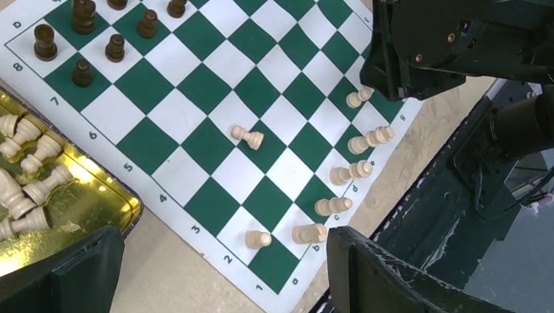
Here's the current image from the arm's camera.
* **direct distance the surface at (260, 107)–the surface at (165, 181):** 12 cm
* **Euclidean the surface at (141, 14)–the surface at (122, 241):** 27 cm
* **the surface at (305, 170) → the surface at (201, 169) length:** 10 cm
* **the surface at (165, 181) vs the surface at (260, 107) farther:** the surface at (260, 107)
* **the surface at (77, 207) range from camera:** 29 cm
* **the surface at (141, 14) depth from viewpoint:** 35 cm
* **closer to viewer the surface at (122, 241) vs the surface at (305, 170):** the surface at (122, 241)
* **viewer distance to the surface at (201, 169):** 34 cm
